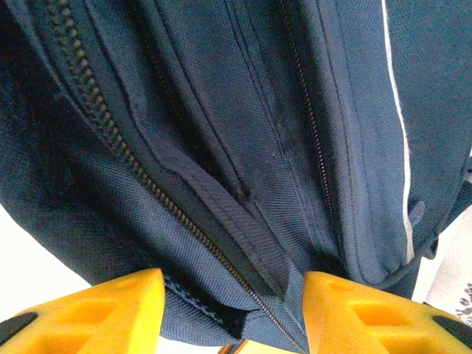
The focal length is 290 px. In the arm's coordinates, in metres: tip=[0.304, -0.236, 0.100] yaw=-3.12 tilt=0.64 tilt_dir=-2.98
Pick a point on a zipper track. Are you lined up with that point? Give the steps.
Zipper track: at (99, 107)
Going straight down, the gripper lands at: (226, 278)
Gap right in the picture ≈ -0.028 m
Gap up in the picture ≈ 0.057 m
Picture right, in the arm's axes = (cos(yaw), sin(yaw)) = (cos(-3.12), sin(-3.12)) = (-1.000, -0.022)
Picture up, in the arm's axes = (-sin(yaw), cos(yaw)) = (0.022, -1.000)
Move = gap right * picture right + gap up * picture up = -0.028 * (-1.000, -0.022) + 0.057 * (0.022, -1.000) = (0.029, -0.056) m
New position = tip + move = (0.304, -0.236) + (0.029, -0.056) = (0.333, -0.292) m
Distance to move = sqrt(0.029^2 + (-0.056)^2) = 0.063 m
Lined up (within 0.02 m)? 0.063 >= 0.02, so no
